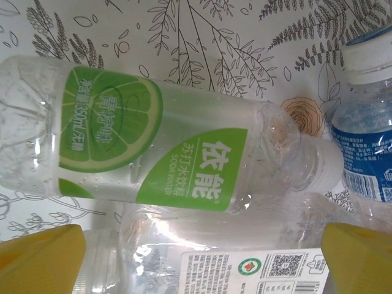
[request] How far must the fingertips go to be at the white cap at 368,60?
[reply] approx 11.8 centimetres
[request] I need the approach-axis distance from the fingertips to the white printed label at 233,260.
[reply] 1.4 centimetres along the approach axis.
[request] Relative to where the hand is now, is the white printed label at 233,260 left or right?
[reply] Hmm, right.
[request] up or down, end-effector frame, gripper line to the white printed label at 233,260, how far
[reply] Offset is 3.2 centimetres down.
